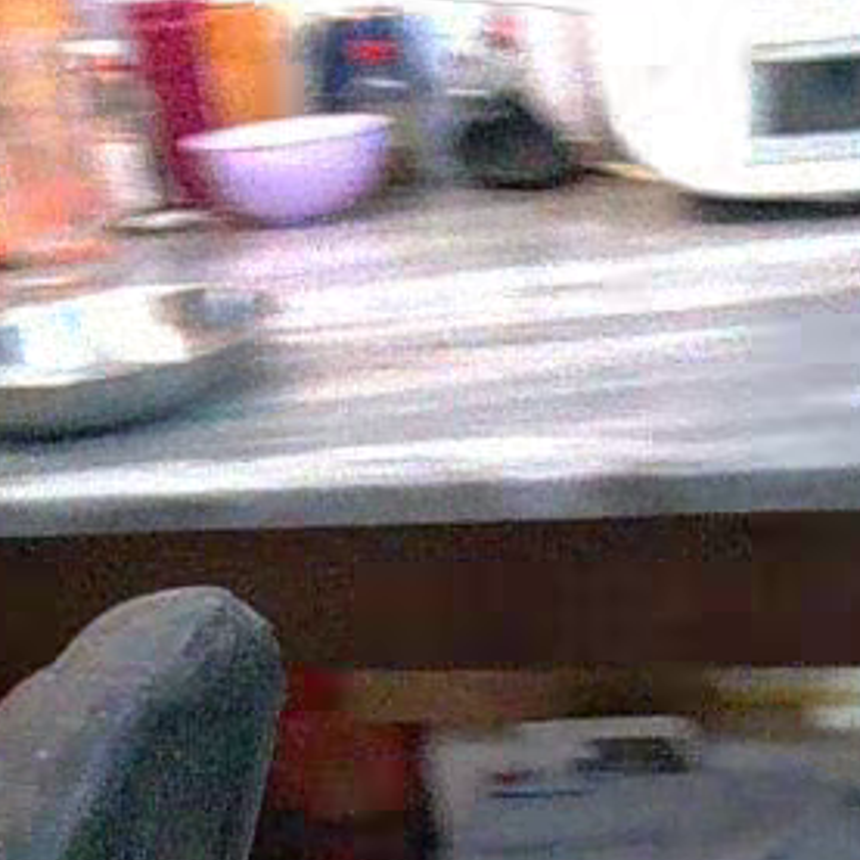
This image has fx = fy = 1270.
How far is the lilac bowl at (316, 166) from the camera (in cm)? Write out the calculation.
Physical size ≈ 13.2 cm
Opposite edges: (209, 182), (387, 156)
Size in the image = sqrt((387 - 209)^2 + (182 - 156)^2) = 180 px
Distance from the camera = focal length * physical size / size in the image = 1270 * 13.2 / 180 = 93.1 cm
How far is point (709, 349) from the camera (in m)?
0.55
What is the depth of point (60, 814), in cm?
6.7
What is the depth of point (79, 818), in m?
0.07
